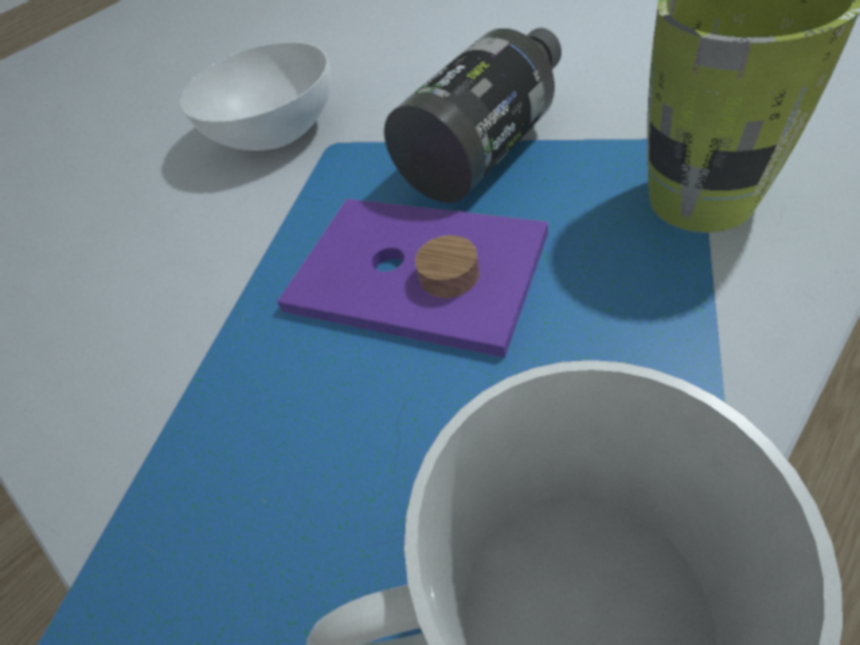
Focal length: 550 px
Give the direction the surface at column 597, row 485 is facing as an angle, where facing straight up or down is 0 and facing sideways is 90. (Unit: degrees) 90
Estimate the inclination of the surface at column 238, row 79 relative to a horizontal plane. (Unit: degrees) 65
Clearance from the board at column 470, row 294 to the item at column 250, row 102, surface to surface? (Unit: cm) 8
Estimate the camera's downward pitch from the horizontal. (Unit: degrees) 50
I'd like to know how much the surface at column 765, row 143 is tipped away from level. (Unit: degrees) 85
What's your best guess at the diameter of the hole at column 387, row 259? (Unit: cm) 2
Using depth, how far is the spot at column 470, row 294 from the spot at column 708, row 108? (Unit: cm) 14
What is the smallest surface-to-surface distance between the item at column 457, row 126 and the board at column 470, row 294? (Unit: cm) 1
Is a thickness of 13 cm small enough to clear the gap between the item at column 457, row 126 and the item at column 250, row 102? No
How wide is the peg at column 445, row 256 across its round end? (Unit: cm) 3
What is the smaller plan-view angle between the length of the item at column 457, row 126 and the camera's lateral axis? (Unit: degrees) 53
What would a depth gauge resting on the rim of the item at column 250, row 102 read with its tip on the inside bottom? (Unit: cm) 4
